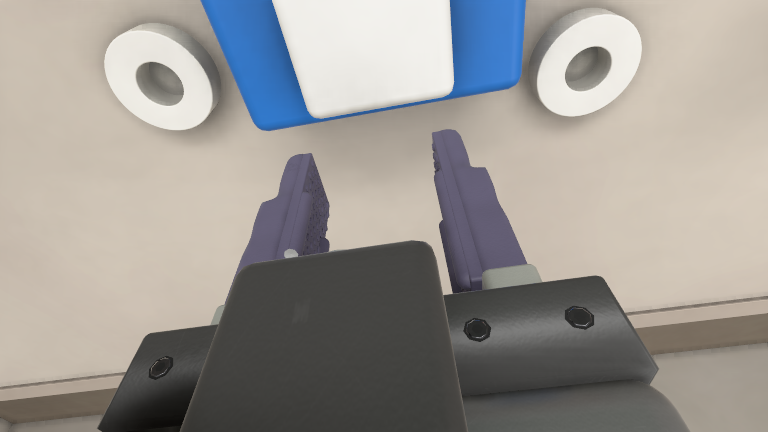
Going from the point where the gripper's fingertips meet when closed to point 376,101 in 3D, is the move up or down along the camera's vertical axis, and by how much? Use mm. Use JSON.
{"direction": "up", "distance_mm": 33}

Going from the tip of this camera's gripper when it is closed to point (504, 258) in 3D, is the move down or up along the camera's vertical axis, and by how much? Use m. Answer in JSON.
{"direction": "down", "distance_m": 0.029}

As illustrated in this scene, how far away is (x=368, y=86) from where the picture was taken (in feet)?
0.547

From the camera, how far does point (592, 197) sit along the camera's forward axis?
32.9 cm

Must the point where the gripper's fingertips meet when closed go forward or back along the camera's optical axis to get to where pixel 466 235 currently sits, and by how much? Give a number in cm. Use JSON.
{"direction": "back", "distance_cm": 5.7}

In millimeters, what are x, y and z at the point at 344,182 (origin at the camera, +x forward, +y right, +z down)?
(312, -33, -28)

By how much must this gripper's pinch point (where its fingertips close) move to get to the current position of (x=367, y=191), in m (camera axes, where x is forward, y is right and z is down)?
(0.162, -0.011, -0.002)

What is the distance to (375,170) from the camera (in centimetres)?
30.5

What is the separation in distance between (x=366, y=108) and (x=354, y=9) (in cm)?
4.2

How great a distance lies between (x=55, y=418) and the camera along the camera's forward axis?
7.422 ft

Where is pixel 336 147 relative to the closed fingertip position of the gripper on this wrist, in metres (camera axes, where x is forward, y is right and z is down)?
(0.134, -0.034, -0.034)

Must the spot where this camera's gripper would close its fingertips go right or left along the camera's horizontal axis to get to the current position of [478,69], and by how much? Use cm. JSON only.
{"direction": "right", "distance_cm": 5.1}

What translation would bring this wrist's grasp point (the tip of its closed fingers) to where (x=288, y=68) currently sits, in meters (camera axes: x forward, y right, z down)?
(0.031, -0.045, -0.055)

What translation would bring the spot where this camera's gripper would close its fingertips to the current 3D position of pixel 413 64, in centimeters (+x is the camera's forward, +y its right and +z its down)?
(0.4, 1.6, -4.6)

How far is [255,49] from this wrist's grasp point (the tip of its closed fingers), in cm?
8.9

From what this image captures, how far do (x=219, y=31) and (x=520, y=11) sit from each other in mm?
142

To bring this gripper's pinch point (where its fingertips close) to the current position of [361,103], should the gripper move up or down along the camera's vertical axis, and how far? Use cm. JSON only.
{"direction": "up", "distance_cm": 3.3}

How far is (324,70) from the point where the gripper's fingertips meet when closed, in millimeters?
50

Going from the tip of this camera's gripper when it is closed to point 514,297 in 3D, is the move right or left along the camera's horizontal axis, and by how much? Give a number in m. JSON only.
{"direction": "right", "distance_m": 0.028}

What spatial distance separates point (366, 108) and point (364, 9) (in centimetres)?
4.1
